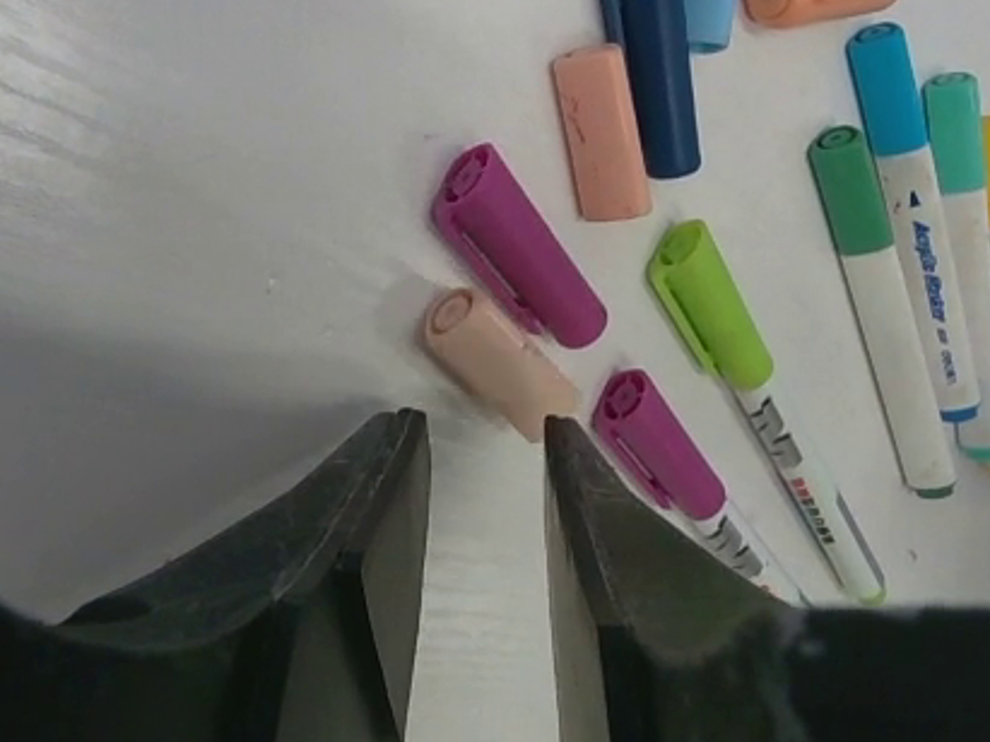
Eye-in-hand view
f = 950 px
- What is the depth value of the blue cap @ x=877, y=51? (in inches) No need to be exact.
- about 8 inches
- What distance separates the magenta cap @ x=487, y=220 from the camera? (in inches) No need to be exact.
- about 6 inches
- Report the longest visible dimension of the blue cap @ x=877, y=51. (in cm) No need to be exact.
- about 3 centimetres
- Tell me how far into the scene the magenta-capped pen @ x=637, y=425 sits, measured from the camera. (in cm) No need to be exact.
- about 18 centimetres
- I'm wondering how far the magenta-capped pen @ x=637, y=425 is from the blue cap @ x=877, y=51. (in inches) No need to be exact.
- about 4 inches
